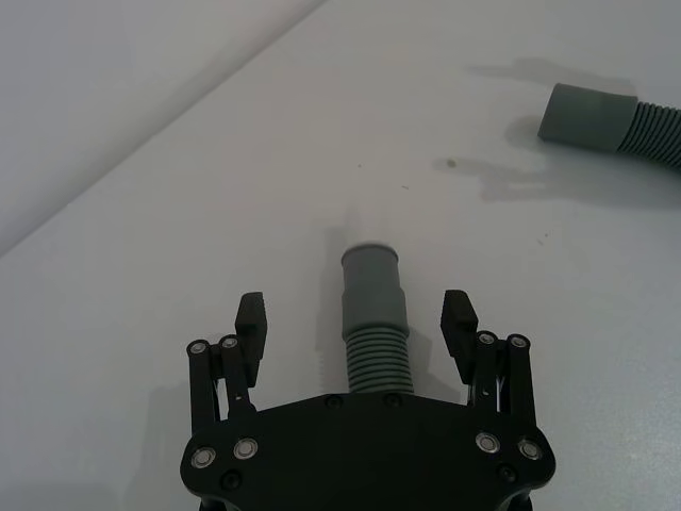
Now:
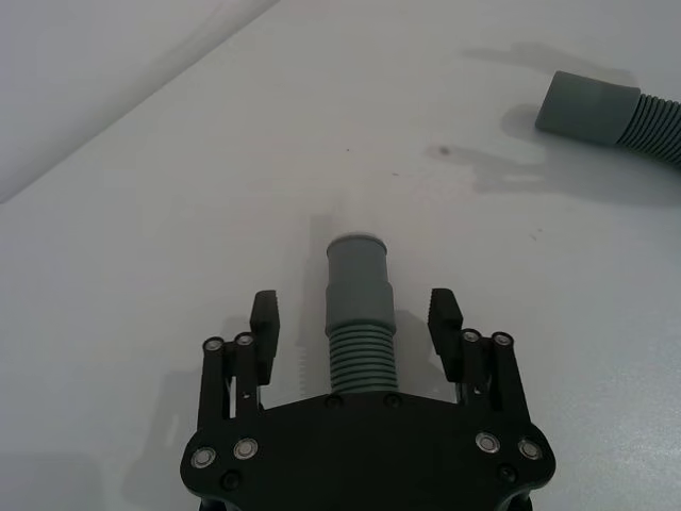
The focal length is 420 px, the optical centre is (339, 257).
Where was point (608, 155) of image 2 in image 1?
[611, 162]
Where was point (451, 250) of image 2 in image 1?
[461, 257]
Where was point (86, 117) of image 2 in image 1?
[113, 143]
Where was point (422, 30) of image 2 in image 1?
[427, 50]
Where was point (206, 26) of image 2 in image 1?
[222, 54]
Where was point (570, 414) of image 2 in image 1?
[582, 411]
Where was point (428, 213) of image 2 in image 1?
[437, 222]
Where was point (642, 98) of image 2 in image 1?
[639, 106]
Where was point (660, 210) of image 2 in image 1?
[665, 213]
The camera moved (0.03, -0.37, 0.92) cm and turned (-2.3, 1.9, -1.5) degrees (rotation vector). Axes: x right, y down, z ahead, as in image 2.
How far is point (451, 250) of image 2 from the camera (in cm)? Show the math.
Match in image 1: (461, 257)
Lens distortion: small
Without the rotation = (461, 257) rotated by (2.3, -1.9, 1.5) degrees = (446, 243)
Shift in y = 243 - 250 = -7 px, too small to triangulate
Depth ~ 18.1 cm
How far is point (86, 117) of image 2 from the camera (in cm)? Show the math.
Match in image 1: (113, 143)
Lens distortion: small
Without the rotation = (113, 143) rotated by (2.3, -1.9, 1.5) degrees = (95, 116)
Shift in x = 95 - 86 = 9 px, too small to triangulate
Depth ~ 25.0 cm
